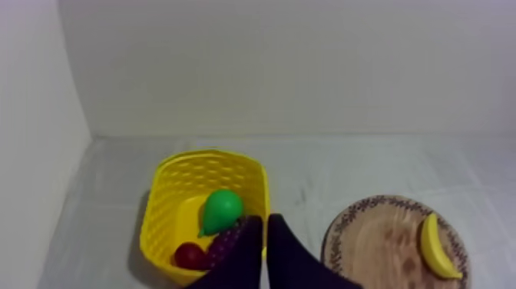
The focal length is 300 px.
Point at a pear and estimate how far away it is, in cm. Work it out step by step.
Pixel: (221, 209)
Edge pixels: (202, 211), (242, 216)
Apparent span = sqrt((242 - 202)**2 + (216 - 211)**2) = 40 px
True span ~ 7.2 cm
Distance from the camera = focal length * true span / apparent span = 300 * 7.2 / 40 = 54.0 cm
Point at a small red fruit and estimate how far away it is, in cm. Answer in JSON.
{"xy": [189, 254], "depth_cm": 42.5}
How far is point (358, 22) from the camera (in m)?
0.565
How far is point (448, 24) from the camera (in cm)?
56.3
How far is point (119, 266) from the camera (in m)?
0.461
